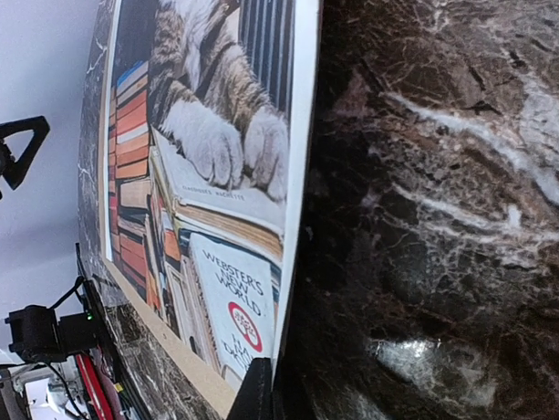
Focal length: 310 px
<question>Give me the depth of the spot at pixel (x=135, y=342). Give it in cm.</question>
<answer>28.1cm.</answer>
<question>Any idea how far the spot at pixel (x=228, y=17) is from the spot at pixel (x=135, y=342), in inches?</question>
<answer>11.9in.</answer>
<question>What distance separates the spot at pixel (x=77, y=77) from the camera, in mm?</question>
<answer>429mm.</answer>
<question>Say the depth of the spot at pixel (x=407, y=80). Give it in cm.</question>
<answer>7.3cm.</answer>
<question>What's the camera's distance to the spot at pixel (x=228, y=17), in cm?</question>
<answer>11.8cm.</answer>
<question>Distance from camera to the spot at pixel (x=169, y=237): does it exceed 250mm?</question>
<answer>No.</answer>
